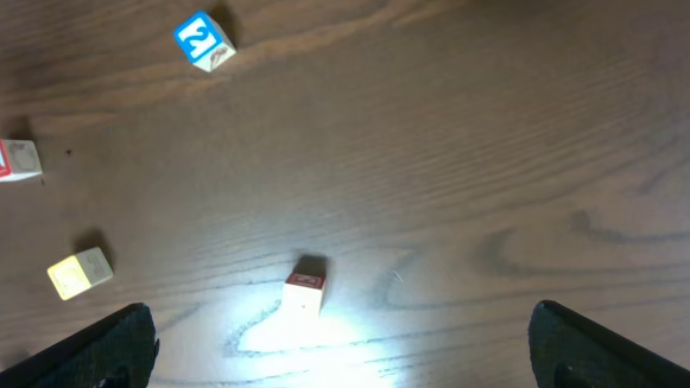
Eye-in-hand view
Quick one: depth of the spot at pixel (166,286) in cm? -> 33.9 cm
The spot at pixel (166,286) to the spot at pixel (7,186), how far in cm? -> 17.3 cm
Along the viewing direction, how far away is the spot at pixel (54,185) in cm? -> 33.6 cm
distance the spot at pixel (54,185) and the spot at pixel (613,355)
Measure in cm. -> 41.0 cm
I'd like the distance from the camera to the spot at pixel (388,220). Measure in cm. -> 31.8 cm
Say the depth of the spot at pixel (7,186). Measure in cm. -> 34.0 cm
